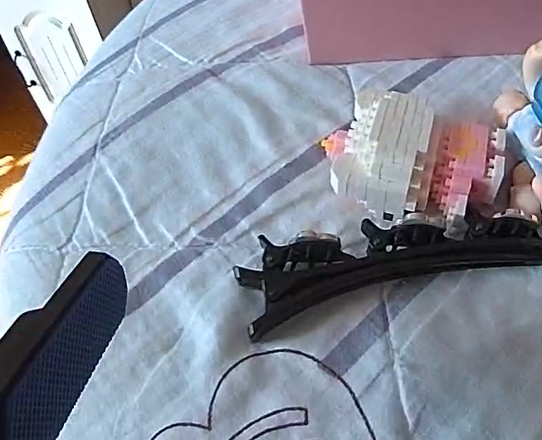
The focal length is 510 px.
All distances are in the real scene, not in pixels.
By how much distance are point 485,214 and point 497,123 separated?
1.77 inches

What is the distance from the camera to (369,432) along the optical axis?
0.120m

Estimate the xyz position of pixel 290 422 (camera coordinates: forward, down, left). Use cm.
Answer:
(12.5, 5.3, -0.4)

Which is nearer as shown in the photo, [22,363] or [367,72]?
[22,363]

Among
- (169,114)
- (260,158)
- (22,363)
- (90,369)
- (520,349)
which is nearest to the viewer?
(22,363)

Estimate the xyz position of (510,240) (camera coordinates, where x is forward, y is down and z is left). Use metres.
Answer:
(0.137, 0.008, -0.068)

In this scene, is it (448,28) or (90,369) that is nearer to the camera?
(90,369)

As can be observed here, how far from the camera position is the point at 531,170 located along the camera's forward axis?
0.480 ft

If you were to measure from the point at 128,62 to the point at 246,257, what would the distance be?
0.133m

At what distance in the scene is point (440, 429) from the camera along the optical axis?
11.6 centimetres

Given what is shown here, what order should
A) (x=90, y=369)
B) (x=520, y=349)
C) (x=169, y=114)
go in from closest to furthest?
(x=90, y=369) → (x=520, y=349) → (x=169, y=114)

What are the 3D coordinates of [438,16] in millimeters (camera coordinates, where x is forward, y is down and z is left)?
(189, -82, -68)

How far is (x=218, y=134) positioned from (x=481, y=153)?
97 millimetres

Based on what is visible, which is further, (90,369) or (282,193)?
(282,193)

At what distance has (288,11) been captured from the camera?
241mm

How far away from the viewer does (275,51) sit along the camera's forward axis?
222mm

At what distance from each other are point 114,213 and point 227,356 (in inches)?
2.73

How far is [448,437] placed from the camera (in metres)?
0.114

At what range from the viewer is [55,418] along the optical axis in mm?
84

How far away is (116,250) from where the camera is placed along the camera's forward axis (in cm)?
16.9

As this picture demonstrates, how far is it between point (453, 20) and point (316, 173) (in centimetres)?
8.9

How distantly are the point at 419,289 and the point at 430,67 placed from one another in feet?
0.347

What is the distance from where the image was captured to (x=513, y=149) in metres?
0.150
